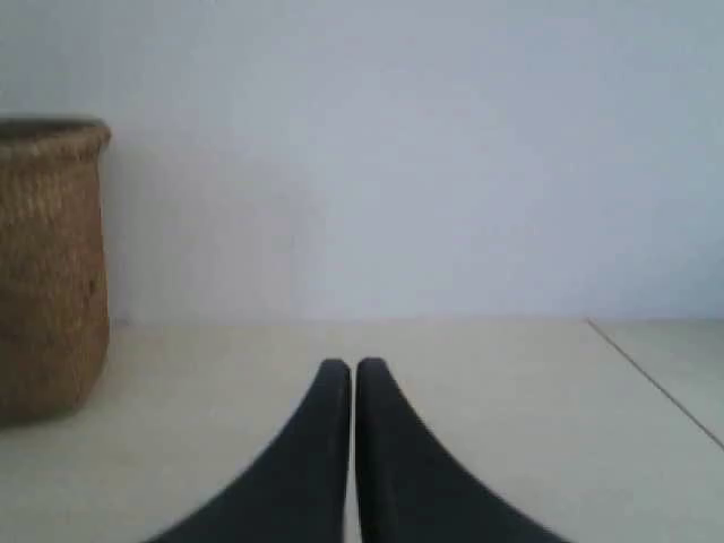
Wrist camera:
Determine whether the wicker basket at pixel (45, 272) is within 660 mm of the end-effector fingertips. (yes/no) yes
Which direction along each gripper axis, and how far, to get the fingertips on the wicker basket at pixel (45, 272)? left 256 mm, down 109 mm and forward 331 mm
